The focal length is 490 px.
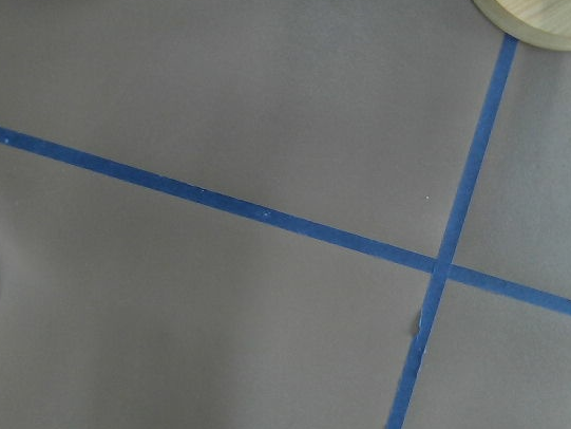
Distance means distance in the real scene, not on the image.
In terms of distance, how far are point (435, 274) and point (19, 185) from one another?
271 millimetres

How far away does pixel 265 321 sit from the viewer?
31.3cm

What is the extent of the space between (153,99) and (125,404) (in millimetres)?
194

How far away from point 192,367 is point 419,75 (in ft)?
0.782

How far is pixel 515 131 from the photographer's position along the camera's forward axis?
1.050 feet

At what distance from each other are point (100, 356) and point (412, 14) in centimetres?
29.8

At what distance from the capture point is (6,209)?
1.011 feet

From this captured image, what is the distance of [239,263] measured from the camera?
313 mm

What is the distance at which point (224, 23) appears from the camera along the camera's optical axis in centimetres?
31.4

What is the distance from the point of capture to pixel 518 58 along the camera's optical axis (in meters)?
0.321

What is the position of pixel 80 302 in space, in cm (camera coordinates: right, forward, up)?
(-12.9, 31.0, -5.6)

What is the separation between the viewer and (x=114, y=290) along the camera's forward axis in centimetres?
31.0

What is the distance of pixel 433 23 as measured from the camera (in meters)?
0.318

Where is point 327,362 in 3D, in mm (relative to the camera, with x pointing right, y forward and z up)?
(27, 314, -95)

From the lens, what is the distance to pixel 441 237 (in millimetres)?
318

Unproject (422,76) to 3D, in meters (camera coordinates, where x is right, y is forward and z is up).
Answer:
(0.090, 0.318, 0.090)

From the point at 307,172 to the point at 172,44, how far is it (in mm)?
119

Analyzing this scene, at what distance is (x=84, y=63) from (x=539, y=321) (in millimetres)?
339
